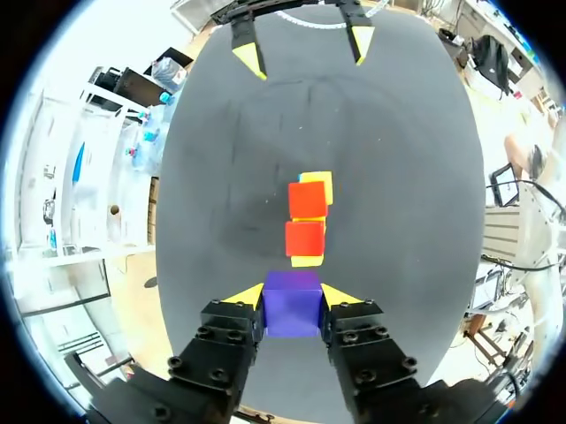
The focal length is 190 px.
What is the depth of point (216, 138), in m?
0.315
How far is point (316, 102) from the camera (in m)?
0.269
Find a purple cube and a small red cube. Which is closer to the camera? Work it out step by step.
Purple cube: pixel (292, 291), depth ~ 8.7 cm
Small red cube: pixel (303, 234), depth ~ 15.4 cm
Depths: 8.7 < 15.4
Closer to the camera: purple cube
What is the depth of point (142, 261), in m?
1.452
